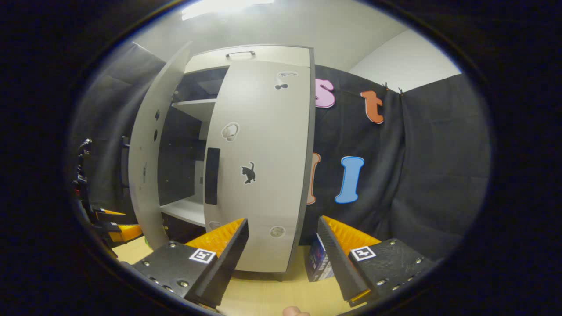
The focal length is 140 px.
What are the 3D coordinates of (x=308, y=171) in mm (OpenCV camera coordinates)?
(70, 30, 364)

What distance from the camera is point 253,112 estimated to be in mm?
344

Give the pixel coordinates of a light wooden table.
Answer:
[263,298]

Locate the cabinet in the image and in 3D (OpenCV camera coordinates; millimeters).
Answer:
(246, 166), at (-88, 16, 342)

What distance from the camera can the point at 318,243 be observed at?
1.736 ft

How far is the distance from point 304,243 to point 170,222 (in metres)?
0.79

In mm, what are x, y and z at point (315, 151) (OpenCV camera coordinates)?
(182, -59, 737)

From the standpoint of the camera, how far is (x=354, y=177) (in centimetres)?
74.6

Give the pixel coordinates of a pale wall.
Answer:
(408, 57)

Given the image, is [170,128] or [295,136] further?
[170,128]

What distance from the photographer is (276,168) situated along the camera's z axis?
1.153 ft

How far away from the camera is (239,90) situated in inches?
13.43

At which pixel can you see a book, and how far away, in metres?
(318, 263), 0.440 metres

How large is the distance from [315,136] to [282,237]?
58.3 centimetres

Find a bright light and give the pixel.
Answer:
[223, 6]

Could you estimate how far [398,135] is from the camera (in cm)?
67.2

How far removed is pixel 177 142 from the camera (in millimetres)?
482

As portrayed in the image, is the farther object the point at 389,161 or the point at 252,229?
the point at 389,161

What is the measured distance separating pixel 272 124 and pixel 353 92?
2.360ft

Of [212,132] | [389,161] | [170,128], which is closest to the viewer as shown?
[212,132]

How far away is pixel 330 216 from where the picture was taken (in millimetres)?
770

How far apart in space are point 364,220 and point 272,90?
100.6cm
